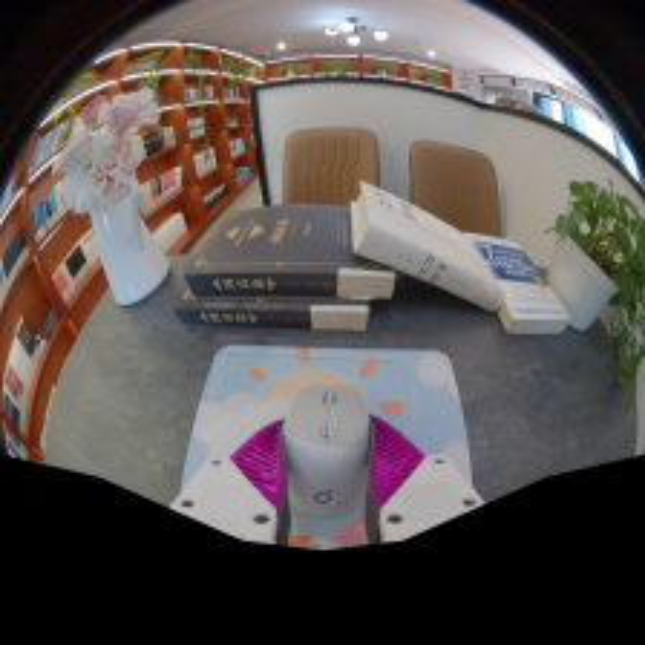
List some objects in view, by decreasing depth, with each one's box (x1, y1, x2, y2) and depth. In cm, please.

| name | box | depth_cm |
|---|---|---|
| brown chair | [282, 127, 380, 204] | 94.5 |
| brown chair | [409, 141, 501, 236] | 71.8 |
| white vase | [89, 184, 170, 305] | 30.4 |
| thick dark gray book | [184, 204, 394, 299] | 27.4 |
| thick dark gray book | [176, 288, 369, 331] | 27.2 |
| white book | [466, 233, 570, 334] | 25.3 |
| light blue mouse pad | [181, 346, 472, 544] | 23.5 |
| white book | [351, 181, 504, 311] | 22.8 |

